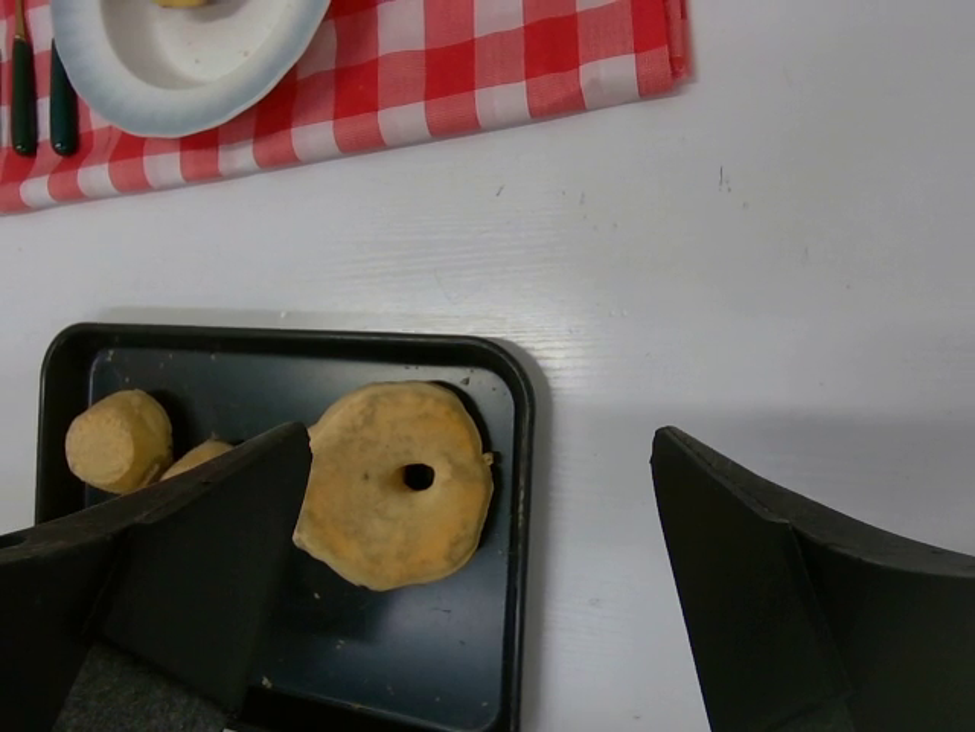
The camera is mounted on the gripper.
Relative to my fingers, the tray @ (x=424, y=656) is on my left.
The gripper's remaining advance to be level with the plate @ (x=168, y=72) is 29.9 centimetres.
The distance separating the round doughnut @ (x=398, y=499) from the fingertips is 17.6 centimetres.
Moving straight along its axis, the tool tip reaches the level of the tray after 0.9 centimetres.
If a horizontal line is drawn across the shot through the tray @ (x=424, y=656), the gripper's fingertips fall above it.
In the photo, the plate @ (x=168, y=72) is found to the left of the gripper.
